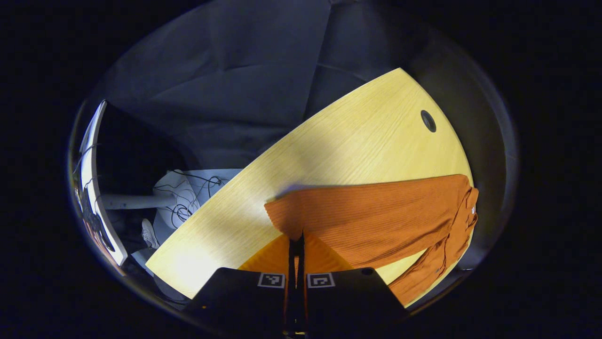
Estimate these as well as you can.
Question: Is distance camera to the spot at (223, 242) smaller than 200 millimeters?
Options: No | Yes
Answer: Yes

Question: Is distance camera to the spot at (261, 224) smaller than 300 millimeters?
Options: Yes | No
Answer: Yes

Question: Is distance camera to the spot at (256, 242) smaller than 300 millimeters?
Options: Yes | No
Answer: Yes

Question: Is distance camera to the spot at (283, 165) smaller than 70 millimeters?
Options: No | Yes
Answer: No

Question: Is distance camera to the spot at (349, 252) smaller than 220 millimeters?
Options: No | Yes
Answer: Yes

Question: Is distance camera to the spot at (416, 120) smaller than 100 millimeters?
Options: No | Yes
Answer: No

